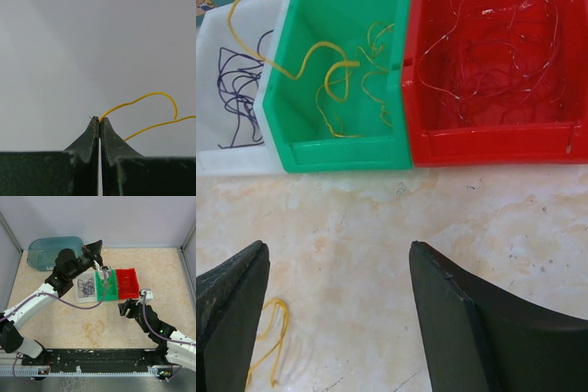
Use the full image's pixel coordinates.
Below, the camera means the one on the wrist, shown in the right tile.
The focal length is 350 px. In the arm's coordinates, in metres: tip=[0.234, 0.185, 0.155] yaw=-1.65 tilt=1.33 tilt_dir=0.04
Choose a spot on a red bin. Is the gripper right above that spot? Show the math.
Red bin: at (509, 145)
Going straight down, the gripper lands at: (424, 298)
Offset right in the image: about 0.077 m
Offset up in the image: about 0.090 m
Image right, in the arm's axes = (cos(yaw), sin(yaw)) = (cos(-1.65), sin(-1.65)) = (-0.079, -0.997)
Image up, in the arm's axes = (-sin(yaw), cos(yaw)) = (0.997, -0.079)
Move = offset right * image right + offset up * image up = 0.077 * (-0.079, -0.997) + 0.090 * (0.997, -0.079) = (0.084, -0.084) m
Goal = tip + move = (0.234, 0.185) + (0.084, -0.084) = (0.318, 0.101) m
Distance to move = sqrt(0.084^2 + (-0.084)^2) = 0.119 m
Lined up (within 0.02 m)? 0.119 >= 0.02, so no
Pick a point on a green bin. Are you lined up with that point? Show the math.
Green bin: at (347, 153)
Going straight down, the gripper lands at: (424, 298)
Offset right in the image: about -0.044 m
Offset up in the image: about 0.114 m
Image right, in the arm's axes = (cos(yaw), sin(yaw)) = (cos(-1.65), sin(-1.65)) = (-0.079, -0.997)
Image up, in the arm's axes = (-sin(yaw), cos(yaw)) = (0.997, -0.079)
Move = offset right * image right + offset up * image up = -0.044 * (-0.079, -0.997) + 0.114 * (0.997, -0.079) = (0.117, 0.035) m
Goal = tip + move = (0.234, 0.185) + (0.117, 0.035) = (0.351, 0.220) m
Distance to move = sqrt(0.117^2 + 0.035^2) = 0.122 m
Lined up (within 0.02 m)? 0.122 >= 0.02, so no
